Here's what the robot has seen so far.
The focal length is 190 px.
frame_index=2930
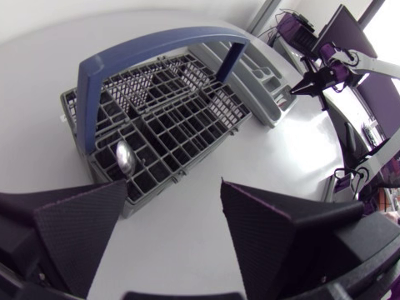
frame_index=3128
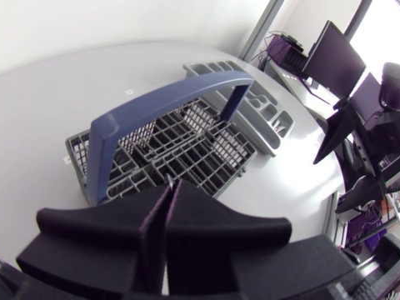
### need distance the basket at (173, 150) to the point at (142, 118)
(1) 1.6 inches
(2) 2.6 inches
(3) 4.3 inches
3

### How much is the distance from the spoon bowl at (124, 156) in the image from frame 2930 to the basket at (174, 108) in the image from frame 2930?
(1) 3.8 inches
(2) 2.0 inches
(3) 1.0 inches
1

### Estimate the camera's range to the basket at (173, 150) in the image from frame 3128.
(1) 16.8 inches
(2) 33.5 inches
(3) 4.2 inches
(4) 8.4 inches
4

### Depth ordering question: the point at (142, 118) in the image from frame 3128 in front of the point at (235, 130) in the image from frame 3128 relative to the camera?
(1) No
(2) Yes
2

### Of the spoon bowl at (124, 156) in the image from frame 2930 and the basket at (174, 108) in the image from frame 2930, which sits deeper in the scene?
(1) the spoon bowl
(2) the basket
2

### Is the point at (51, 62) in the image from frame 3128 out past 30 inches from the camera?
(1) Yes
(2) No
2

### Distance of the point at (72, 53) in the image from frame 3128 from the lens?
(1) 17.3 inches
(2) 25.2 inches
1

